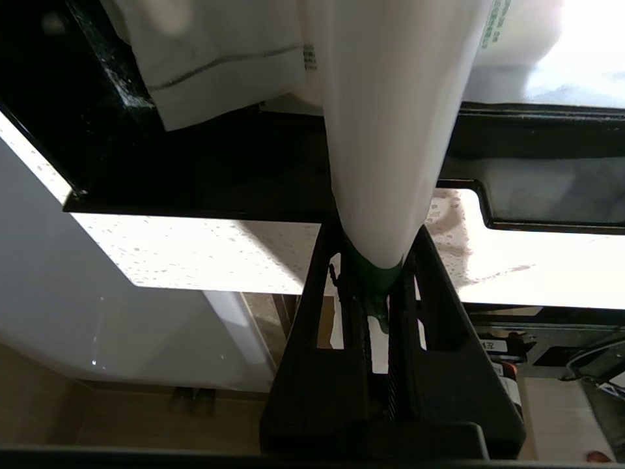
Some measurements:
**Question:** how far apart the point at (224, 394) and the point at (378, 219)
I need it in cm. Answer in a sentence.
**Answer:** The direct distance between the point at (224, 394) and the point at (378, 219) works out to 121.0 centimeters.

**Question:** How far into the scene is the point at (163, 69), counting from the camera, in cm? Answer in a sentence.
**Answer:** From where the picture was taken, the point at (163, 69) is about 10.4 centimeters away.

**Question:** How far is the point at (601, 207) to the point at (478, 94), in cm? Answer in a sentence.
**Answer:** As the crow flies, the point at (601, 207) to the point at (478, 94) is 4.9 centimeters.

